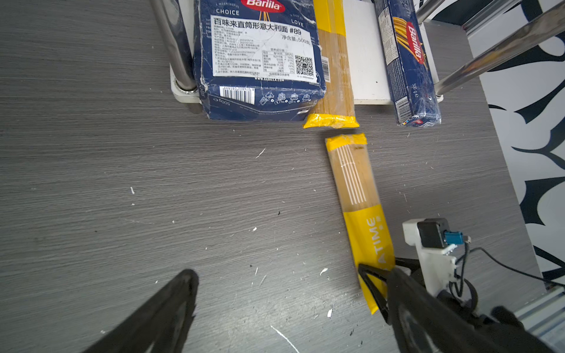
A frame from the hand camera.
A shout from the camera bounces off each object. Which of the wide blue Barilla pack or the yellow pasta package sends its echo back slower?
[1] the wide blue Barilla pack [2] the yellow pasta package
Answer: [2] the yellow pasta package
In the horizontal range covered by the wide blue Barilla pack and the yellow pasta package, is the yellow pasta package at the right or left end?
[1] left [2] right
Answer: [2] right
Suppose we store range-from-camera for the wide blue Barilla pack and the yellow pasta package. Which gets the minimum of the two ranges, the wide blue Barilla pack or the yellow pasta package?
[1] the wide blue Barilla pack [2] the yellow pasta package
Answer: [1] the wide blue Barilla pack
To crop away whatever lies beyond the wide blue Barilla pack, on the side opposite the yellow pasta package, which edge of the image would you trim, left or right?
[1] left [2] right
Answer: [1] left
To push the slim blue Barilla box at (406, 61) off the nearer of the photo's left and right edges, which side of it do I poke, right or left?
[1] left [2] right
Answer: [1] left
